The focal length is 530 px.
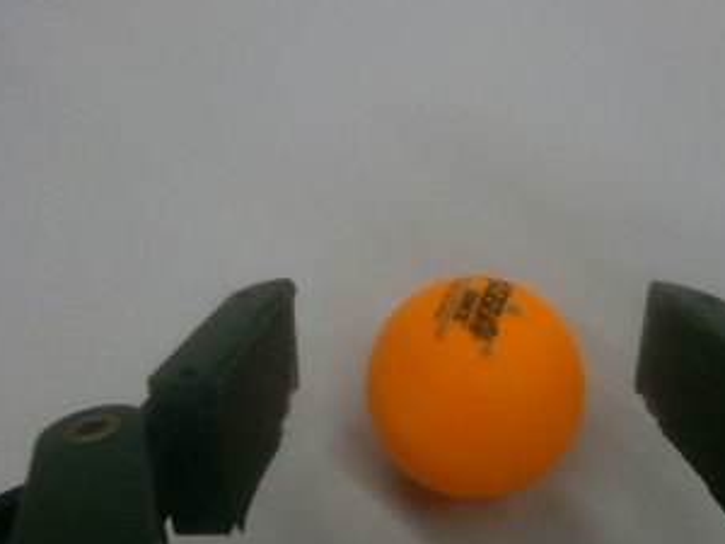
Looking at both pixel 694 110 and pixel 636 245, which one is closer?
pixel 636 245

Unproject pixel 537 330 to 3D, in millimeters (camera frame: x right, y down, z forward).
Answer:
(29, 10, 85)

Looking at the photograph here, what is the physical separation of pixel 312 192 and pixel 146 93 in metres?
0.068

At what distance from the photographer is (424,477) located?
0.092m

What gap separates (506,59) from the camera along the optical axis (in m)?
0.176

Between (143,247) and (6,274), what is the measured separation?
34mm

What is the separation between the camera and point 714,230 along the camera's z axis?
0.449ft

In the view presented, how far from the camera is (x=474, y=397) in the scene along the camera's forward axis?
0.269 feet

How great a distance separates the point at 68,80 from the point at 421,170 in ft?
0.388

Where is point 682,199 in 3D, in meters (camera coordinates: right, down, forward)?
(0.093, -0.021, 0.143)

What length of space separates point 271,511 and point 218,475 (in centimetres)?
4.9

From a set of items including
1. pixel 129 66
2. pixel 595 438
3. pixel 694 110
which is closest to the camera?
pixel 595 438

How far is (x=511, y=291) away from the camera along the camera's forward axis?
0.091 m

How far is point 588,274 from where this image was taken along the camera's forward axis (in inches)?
5.21

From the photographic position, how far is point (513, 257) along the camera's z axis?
13.7 centimetres

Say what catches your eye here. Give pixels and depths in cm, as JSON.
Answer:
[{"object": "ball", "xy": [477, 383], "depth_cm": 8.2}]

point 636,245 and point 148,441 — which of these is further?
point 636,245

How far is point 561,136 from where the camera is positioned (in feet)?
0.514
